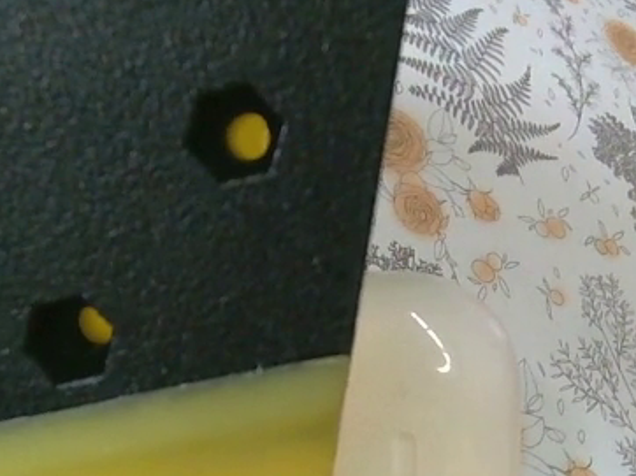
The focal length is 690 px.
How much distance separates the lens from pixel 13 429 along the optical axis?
0.048 metres

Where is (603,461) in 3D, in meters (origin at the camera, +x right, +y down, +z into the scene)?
(0.128, 0.100, 0.299)

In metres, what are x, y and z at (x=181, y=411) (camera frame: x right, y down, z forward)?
(-0.010, 0.012, 0.049)

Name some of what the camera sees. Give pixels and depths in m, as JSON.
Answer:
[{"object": "case", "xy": [431, 450], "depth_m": 0.074}]

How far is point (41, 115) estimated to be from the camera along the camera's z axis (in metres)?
0.040

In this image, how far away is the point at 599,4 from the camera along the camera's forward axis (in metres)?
0.494

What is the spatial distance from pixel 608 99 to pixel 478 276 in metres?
0.191

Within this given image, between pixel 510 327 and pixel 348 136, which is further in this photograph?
pixel 510 327

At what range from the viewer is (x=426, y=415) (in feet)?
0.244

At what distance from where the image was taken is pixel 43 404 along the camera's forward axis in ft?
0.156

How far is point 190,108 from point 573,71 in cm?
44.4

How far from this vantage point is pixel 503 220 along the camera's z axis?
1.147ft

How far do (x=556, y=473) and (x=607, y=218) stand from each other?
158 mm

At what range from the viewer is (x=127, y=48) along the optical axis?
0.131 ft

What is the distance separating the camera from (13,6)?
1.51 inches

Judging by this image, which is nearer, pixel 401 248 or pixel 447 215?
pixel 401 248

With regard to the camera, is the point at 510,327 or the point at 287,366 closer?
the point at 287,366

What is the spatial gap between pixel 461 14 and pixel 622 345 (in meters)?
0.217
